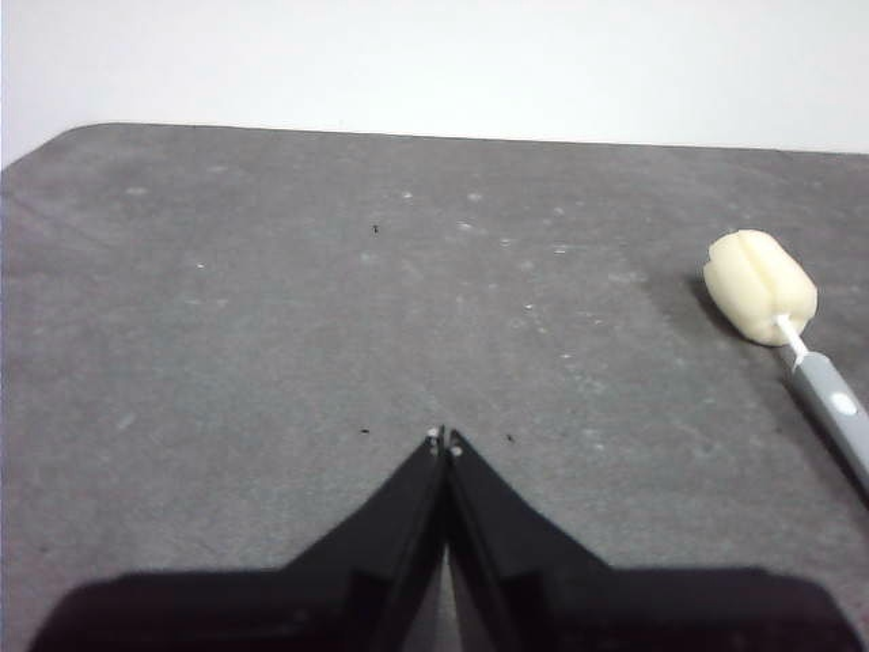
What's the approach distance from the fingertips to the brush seen at [801, 352]?
[A] 22.3 cm [B] 38.1 cm
-> A
Am I to the right of the brush seen at [801, 352], meaning I should slide left?
[A] No [B] Yes
-> A
